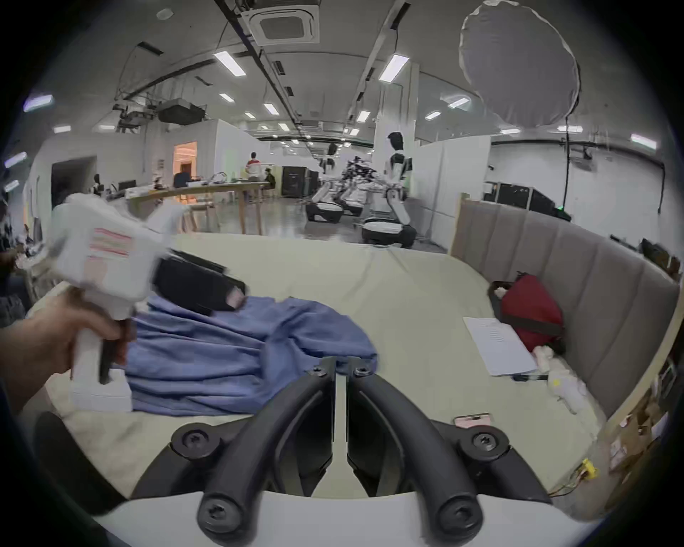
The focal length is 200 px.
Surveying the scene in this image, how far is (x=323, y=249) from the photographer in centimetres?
92.9

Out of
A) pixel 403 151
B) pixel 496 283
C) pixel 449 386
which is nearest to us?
pixel 449 386

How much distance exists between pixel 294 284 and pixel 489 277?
0.775m

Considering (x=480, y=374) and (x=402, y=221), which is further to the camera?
(x=402, y=221)

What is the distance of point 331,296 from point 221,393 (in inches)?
14.36

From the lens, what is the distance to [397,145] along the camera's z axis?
2109mm

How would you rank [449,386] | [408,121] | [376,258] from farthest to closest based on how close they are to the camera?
1. [408,121]
2. [376,258]
3. [449,386]

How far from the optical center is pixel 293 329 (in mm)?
357

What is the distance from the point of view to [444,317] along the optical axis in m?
0.493

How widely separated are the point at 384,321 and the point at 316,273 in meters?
0.303

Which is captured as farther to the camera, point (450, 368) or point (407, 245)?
point (407, 245)

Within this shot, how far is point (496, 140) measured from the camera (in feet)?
16.645

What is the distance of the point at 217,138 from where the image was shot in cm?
477.1

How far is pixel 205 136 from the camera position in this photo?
461.6cm

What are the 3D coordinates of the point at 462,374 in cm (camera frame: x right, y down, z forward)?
(23.6, 19.7, 31.9)

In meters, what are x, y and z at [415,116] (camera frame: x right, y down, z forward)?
(2.098, -4.493, 4.401)

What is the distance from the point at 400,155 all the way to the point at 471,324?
2188 millimetres

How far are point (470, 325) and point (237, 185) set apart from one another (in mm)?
1947

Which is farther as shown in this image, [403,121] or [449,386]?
[403,121]

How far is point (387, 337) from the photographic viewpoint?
0.416m

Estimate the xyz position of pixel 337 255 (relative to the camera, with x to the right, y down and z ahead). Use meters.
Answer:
(-0.019, -0.079, 0.869)

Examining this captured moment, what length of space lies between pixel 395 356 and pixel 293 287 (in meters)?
0.342

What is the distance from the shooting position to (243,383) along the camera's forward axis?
0.264 m
